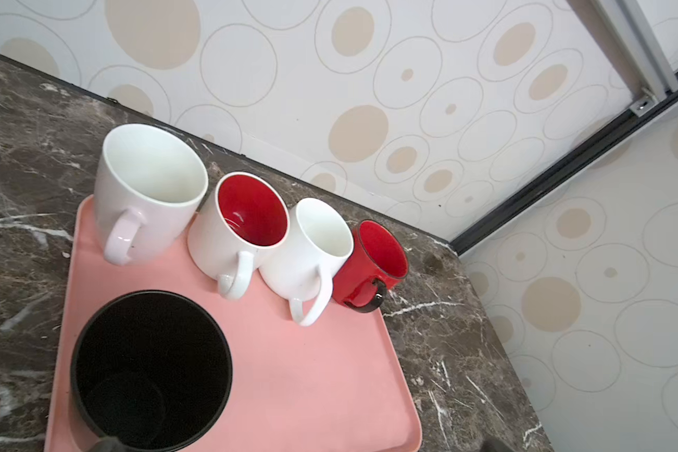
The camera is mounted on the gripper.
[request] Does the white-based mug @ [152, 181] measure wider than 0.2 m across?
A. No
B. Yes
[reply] A
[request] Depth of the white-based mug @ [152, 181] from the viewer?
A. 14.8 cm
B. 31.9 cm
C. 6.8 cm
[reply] B
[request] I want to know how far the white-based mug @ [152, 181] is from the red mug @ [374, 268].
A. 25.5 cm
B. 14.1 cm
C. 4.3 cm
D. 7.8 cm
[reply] A
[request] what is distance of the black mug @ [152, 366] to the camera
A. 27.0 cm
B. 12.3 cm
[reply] A
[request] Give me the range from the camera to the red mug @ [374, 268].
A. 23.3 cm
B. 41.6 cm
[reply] B
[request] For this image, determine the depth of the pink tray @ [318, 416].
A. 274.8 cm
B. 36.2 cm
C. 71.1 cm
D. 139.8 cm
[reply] B
